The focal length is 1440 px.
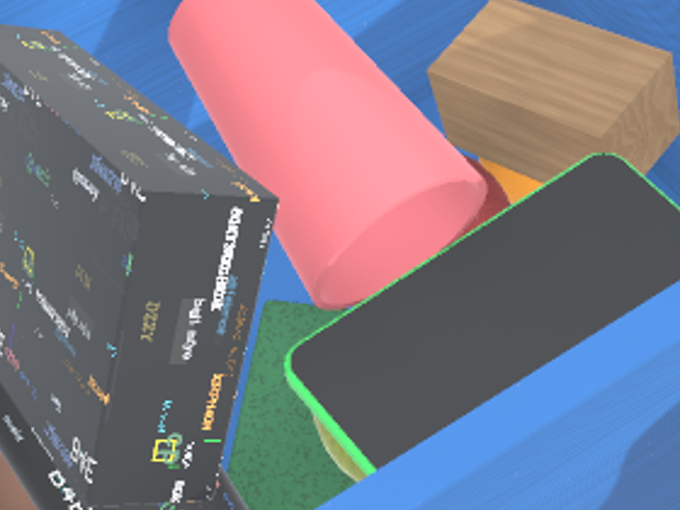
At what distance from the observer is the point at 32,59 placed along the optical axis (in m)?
0.450

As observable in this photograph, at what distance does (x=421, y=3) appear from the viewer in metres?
0.655

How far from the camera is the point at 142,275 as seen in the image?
1.156 ft

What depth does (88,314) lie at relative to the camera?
371mm

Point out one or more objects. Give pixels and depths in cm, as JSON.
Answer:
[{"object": "cup", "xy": [321, 132], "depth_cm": 47.9}, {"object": "box", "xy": [93, 261], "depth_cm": 37.0}]

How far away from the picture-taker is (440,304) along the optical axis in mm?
509

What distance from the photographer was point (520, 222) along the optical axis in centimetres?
52.9

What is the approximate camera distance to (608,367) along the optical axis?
384mm

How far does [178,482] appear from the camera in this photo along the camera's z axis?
1.253ft
